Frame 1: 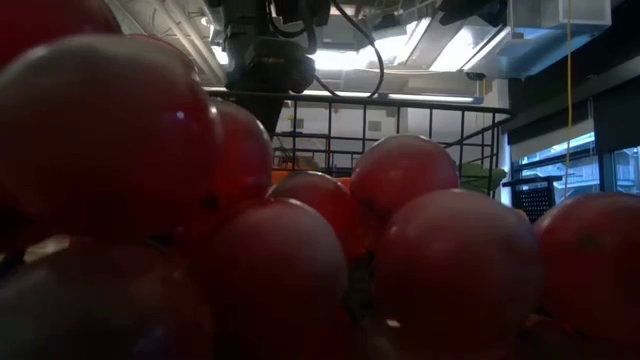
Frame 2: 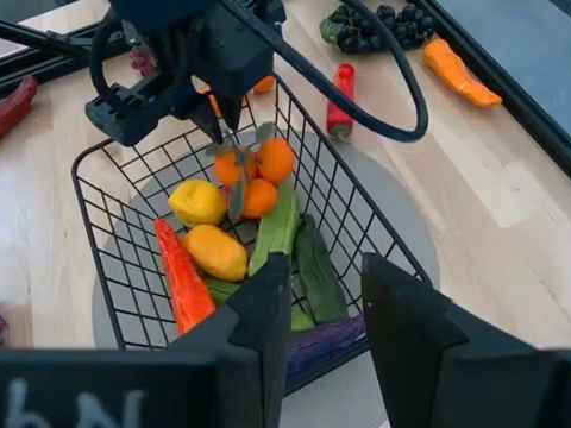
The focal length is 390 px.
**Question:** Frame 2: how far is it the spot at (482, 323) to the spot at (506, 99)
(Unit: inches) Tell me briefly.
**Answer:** About 19.8 in, straight-line.

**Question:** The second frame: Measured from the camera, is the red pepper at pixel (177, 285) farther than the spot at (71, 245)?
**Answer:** no

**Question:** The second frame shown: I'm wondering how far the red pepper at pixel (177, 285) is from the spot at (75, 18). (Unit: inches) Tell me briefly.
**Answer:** Somewhere around 23.9 in.

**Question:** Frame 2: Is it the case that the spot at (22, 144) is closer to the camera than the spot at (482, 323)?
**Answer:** no

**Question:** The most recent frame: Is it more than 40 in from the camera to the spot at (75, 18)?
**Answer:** no

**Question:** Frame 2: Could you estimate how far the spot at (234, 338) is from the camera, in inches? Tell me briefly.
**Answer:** Roughly 2.5 in.

